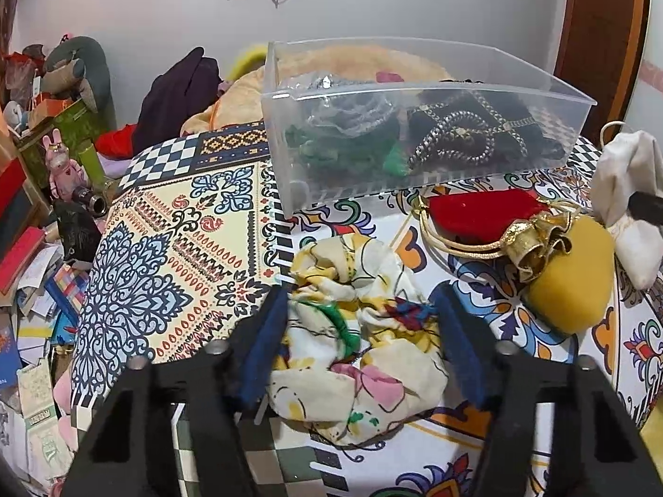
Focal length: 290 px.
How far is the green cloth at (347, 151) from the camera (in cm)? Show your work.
True span ≈ 5.8 cm
Edge pixels: (298, 155), (401, 147)
Apparent span = √((401 - 298)² + (155 - 147)²) = 103 px
Distance from the camera = focal length · true span / apparent span = 290 · 5.8 / 103 = 16.3 cm
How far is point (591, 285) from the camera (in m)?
0.10
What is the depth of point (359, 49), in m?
0.25
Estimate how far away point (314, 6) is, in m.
1.20
